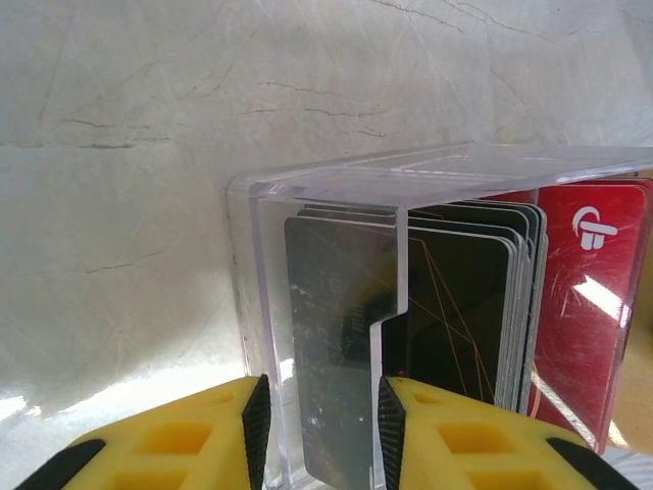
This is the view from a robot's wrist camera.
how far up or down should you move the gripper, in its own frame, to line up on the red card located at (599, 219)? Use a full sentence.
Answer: In the end effector's frame, the vertical correction needed to align with the red card located at (599, 219) is 37 mm up.
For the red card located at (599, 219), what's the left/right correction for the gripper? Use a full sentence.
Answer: Measured sideways from the fingers, the position of the red card located at (599, 219) is 65 mm right.
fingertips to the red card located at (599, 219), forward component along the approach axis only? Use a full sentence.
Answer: The axial distance from the jaws to the red card located at (599, 219) is 18 mm.
